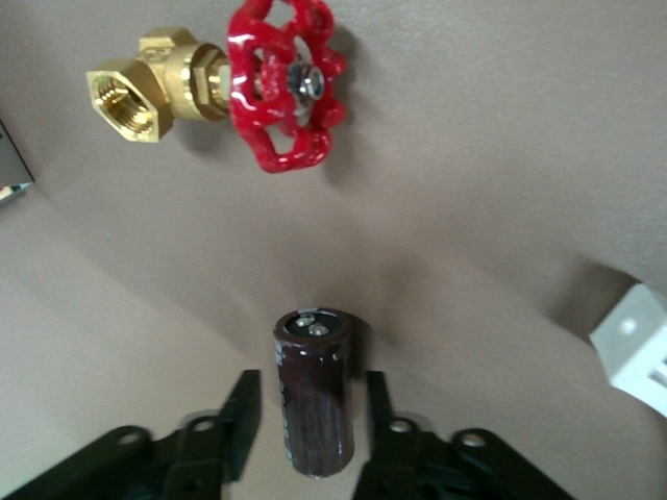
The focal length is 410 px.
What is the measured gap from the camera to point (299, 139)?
111mm

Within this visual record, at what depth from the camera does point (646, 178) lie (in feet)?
0.393

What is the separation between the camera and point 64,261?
7.91 inches

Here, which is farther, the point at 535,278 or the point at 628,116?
the point at 535,278

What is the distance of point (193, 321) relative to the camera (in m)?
0.189

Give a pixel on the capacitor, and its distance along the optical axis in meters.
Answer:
(315, 393), 0.145 meters

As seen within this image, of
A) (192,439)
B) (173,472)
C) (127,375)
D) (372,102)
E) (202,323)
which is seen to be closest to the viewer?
(173,472)

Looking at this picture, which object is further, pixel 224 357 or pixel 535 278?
pixel 224 357

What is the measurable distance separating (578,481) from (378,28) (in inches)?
7.26

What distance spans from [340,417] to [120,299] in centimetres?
12.3

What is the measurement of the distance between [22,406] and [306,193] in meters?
0.243

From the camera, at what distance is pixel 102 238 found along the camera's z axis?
0.618 feet

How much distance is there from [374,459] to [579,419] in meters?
0.099

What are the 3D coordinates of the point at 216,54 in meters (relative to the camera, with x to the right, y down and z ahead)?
(-0.036, -0.059, 0.119)

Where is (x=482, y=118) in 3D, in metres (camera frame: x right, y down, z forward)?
(0.046, -0.043, 0.127)

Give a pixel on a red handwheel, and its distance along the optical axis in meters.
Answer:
(281, 83), 0.097 meters

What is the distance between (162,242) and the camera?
0.587 ft

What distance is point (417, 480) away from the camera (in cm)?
9.3

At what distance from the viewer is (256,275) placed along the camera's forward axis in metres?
0.170
